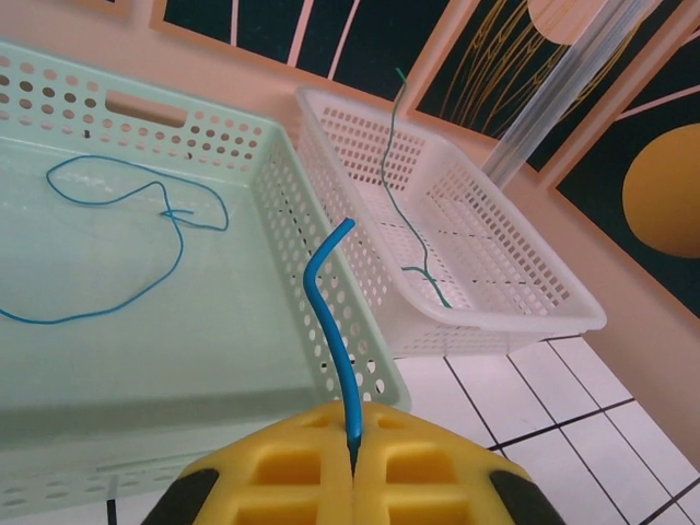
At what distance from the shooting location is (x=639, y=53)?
2.030ft

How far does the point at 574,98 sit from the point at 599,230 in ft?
0.71

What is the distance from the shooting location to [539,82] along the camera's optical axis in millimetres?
693

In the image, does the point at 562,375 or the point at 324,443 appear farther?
the point at 562,375

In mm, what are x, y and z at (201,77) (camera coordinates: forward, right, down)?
(478, -163, -209)

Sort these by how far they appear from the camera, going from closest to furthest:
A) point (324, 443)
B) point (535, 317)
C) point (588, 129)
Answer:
point (324, 443)
point (535, 317)
point (588, 129)

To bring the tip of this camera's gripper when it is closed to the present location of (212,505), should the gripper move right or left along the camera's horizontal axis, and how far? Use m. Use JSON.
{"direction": "left", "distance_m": 0.019}

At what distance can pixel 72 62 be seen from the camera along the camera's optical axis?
1.148ft

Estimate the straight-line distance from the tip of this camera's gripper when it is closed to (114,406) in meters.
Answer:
0.22

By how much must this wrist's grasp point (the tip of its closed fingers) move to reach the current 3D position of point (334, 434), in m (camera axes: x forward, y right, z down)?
(-0.018, -0.004, -0.004)

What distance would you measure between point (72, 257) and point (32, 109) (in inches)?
5.77

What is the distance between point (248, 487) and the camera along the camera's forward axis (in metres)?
0.06

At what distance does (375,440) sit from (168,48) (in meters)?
0.49

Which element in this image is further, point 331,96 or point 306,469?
point 331,96

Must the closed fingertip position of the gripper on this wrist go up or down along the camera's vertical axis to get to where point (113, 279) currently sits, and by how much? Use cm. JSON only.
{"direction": "up", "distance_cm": 2.4}

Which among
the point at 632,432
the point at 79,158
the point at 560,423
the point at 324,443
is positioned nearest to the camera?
the point at 324,443

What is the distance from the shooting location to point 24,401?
0.760 ft

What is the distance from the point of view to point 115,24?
16.21 inches

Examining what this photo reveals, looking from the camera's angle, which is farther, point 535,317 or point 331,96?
point 331,96

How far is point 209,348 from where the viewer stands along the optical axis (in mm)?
311

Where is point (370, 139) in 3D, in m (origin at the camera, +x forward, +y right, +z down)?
(0.570, 0.029, -0.165)

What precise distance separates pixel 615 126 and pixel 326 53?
44.8cm

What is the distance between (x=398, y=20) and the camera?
1.715 ft

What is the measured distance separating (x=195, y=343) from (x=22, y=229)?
0.15 m

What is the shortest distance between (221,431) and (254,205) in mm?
308

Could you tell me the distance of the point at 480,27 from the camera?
1.888 ft

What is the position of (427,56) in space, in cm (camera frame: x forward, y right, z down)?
(57.5, 10.6, -27.9)
